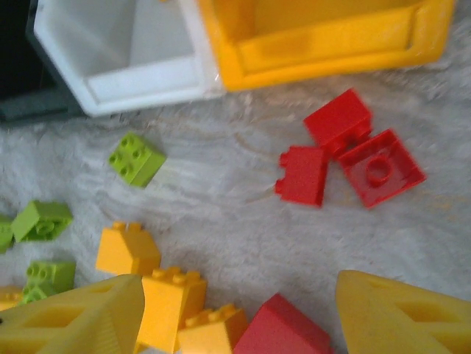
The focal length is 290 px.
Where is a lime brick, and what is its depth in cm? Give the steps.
Location: (137, 158)
Edge pixels: (117, 146), (154, 174)
Size in the image = sqrt((154 - 117)^2 + (174 - 146)^2) = 46 px
Physical size: about 3.7 cm
Depth = focal length * physical size / size in the image = 290 * 3.7 / 46 = 23.3 cm
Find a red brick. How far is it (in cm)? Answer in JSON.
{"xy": [283, 332], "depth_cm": 14.6}
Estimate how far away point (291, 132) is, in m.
0.20
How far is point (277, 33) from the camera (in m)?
0.16
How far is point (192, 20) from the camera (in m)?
0.16
